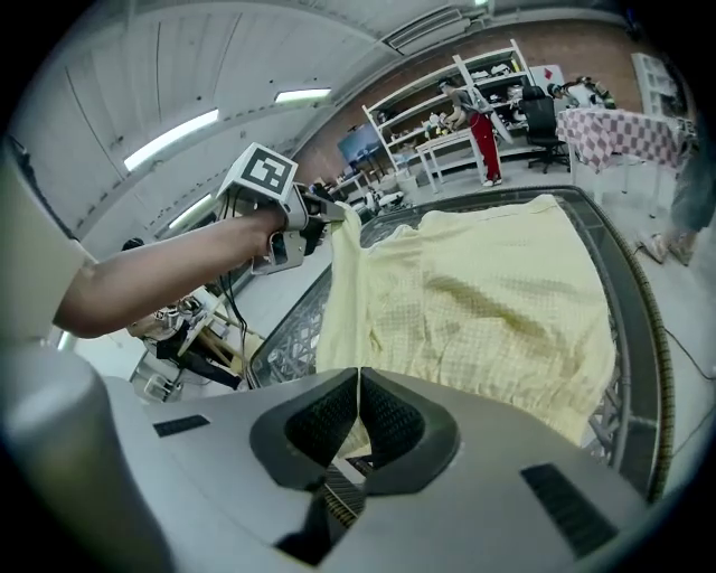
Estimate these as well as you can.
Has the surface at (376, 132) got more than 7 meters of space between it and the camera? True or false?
false
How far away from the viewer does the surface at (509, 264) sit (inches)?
~6.4 inches
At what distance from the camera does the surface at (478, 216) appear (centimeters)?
~26.7 centimeters
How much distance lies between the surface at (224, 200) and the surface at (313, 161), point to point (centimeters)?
~589.0 centimeters
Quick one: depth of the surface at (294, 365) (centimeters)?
~28.1 centimeters
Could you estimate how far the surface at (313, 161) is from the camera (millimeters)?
~4483 millimeters
